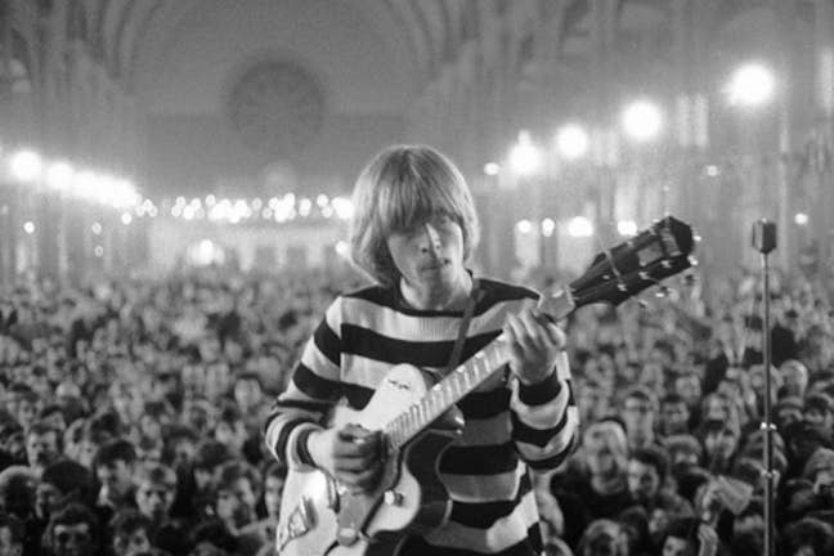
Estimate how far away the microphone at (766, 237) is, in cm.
484.8
